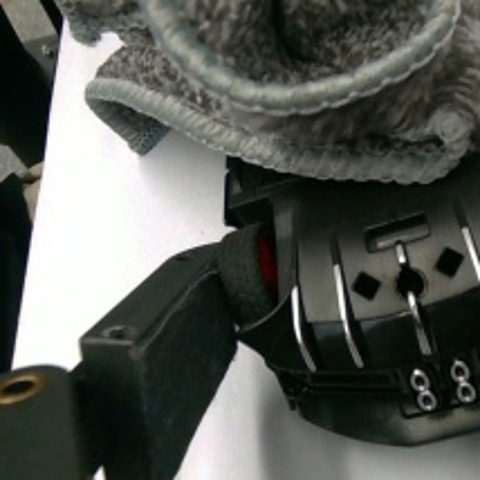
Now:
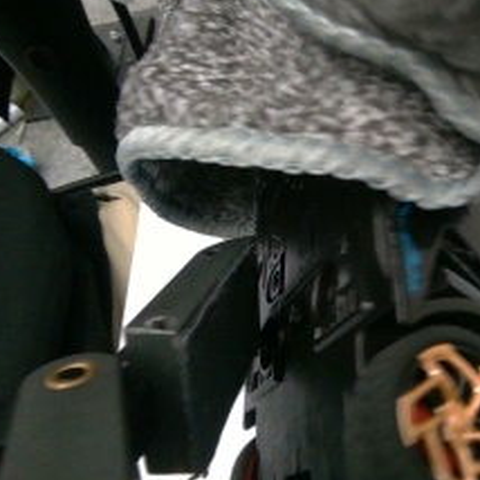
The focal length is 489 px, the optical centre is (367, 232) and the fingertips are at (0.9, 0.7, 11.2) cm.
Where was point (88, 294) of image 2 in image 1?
[10, 267]
